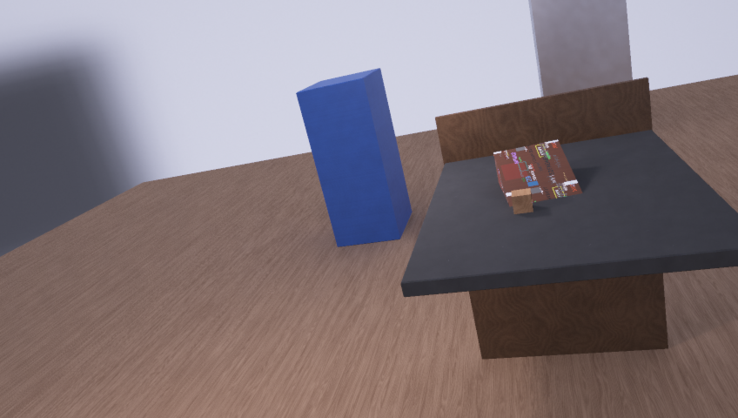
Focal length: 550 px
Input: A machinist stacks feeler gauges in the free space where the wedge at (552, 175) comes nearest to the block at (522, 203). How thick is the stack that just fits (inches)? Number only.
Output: 0.4
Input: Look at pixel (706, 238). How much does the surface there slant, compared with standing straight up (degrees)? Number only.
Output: 90
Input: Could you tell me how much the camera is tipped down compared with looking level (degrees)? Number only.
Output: 18
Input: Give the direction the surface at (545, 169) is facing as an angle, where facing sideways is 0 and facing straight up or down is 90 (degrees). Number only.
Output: 68
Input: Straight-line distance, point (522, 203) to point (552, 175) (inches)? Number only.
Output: 5.8
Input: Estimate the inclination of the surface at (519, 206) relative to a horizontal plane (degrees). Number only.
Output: 90
